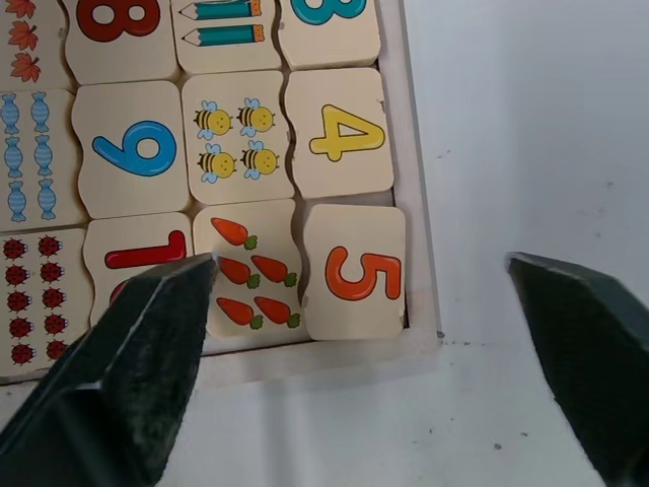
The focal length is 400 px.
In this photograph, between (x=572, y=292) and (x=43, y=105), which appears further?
(x=43, y=105)

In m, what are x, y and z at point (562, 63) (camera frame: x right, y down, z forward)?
(0.074, -0.055, 0.122)

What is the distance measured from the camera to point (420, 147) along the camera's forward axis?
11.7 cm

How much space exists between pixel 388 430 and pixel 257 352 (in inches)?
1.81

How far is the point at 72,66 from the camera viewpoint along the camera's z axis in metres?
0.106

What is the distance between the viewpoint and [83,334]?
10.2cm

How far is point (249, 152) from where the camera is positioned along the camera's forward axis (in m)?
0.110

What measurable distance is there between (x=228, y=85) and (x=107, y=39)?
0.035 meters

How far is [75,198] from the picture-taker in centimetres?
10.6

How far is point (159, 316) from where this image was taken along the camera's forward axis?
0.070 meters

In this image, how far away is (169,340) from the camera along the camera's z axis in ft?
0.239

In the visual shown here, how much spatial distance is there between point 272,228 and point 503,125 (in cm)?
7.7

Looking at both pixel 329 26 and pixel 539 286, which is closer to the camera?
pixel 539 286

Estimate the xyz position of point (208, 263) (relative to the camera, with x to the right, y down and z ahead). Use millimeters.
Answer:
(-28, 5, 98)

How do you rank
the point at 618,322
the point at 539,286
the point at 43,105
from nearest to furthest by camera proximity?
the point at 618,322 → the point at 539,286 → the point at 43,105

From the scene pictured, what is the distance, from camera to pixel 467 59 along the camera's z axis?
11.9cm

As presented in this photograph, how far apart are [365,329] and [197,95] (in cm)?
8.1

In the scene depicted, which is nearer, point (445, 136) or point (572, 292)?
point (572, 292)

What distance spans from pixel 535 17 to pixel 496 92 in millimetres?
27

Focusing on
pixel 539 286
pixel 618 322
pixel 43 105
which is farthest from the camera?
pixel 43 105

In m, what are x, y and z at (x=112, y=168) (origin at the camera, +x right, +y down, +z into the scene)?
(-0.057, -0.020, 0.107)

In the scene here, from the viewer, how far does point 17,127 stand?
0.105 m

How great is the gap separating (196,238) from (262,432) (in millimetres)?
59
